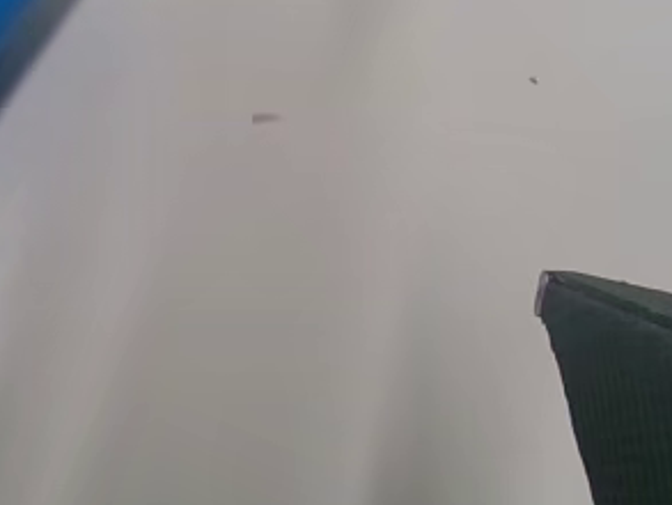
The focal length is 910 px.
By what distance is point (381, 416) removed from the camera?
17.2 cm

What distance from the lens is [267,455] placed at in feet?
0.547

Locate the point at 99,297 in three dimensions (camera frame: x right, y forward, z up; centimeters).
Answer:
(-4.8, 18.2, -0.9)

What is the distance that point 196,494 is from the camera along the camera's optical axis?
0.162m

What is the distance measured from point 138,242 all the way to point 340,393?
53 millimetres

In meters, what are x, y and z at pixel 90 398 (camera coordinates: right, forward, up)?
(-0.047, 0.170, -0.028)

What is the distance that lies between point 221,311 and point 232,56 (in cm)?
7.0

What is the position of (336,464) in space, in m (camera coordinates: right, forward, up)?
(0.000, 0.166, -0.038)

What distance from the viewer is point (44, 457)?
163mm

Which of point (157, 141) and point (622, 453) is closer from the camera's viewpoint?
point (622, 453)

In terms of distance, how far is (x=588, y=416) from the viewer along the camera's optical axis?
100 mm

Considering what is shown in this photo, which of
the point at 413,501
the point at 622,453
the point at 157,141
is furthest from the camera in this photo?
the point at 157,141

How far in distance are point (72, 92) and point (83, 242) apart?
4.3 centimetres

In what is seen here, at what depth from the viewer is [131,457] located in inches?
6.49

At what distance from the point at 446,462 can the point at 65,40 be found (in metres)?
0.135

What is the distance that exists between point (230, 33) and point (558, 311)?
0.462 ft

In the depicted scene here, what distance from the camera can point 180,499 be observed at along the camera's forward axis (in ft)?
0.529

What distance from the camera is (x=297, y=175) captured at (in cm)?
20.1

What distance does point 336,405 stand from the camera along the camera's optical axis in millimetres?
172

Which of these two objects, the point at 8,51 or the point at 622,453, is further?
the point at 8,51

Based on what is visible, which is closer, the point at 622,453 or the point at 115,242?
the point at 622,453

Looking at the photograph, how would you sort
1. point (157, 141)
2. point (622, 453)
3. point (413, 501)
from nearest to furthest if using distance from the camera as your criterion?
point (622, 453) < point (413, 501) < point (157, 141)
